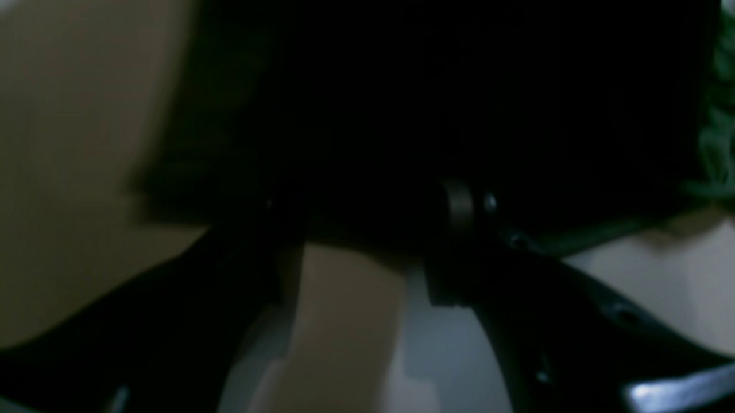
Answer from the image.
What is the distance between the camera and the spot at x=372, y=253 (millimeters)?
119 millimeters
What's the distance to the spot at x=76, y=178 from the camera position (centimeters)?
10.8 centimeters
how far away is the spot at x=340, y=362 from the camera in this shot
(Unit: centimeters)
10.9 centimeters
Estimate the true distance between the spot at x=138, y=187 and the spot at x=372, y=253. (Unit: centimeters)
8.8 centimeters
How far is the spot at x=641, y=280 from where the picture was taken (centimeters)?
14.6 centimeters
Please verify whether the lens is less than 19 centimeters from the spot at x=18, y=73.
yes
